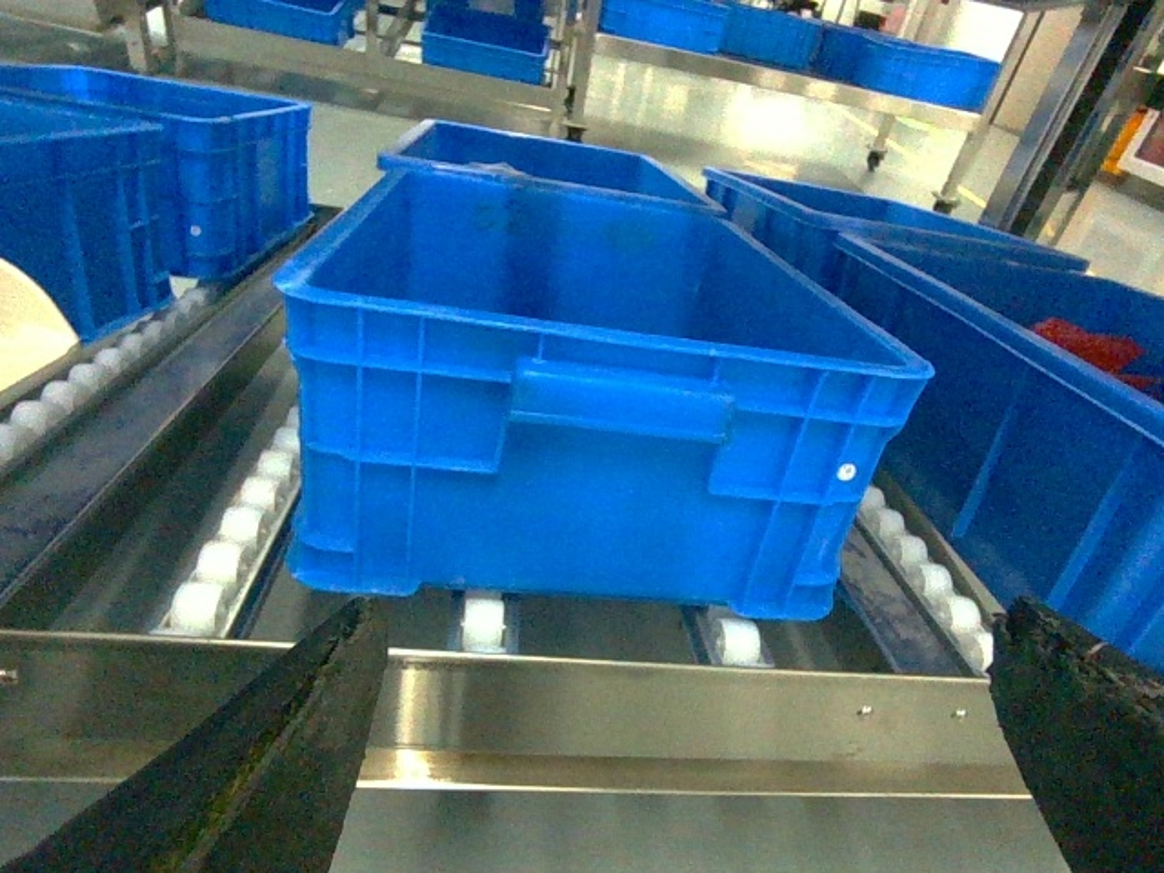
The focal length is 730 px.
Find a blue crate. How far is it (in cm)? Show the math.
Position in the image: (579, 391)
Edge pixels: (300, 375), (908, 412)
Size in pixels = √((908 - 300)² + (412 - 375)²) = 609 px
Physical size ≈ 30.0 cm
Depth = focal length · physical size / size in pixels = 730 · 30.0 / 609 = 36.0 cm
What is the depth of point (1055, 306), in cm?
86.1
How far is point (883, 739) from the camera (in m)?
0.404
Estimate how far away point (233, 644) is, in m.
0.321
